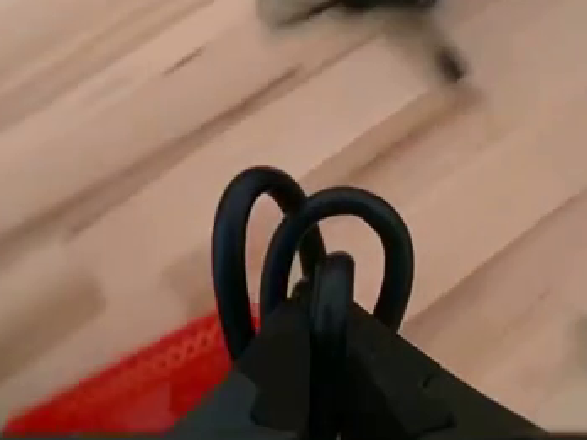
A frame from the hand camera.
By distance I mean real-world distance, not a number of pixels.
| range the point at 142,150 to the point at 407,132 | 14.2 cm |
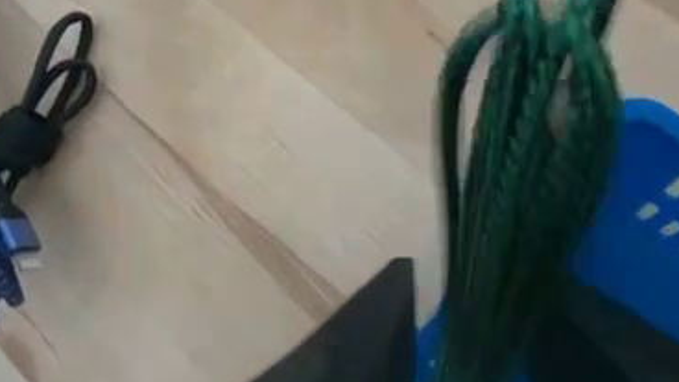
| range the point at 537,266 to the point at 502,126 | 2.2 cm |
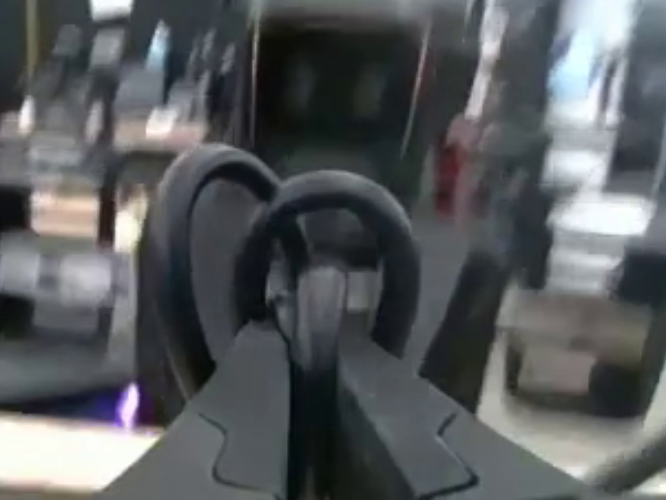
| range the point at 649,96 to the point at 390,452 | 468.7 cm |
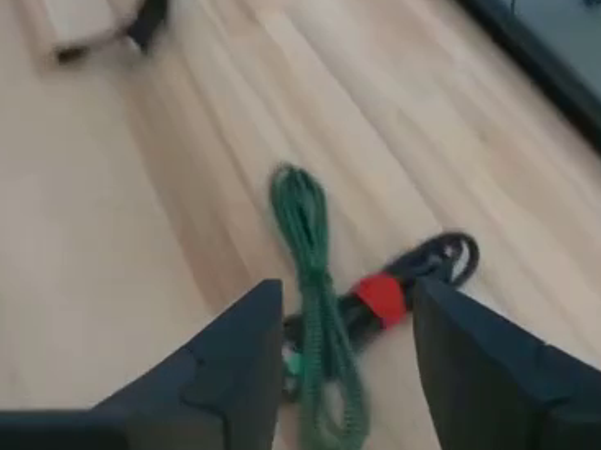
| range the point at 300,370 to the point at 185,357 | 17.8 cm |
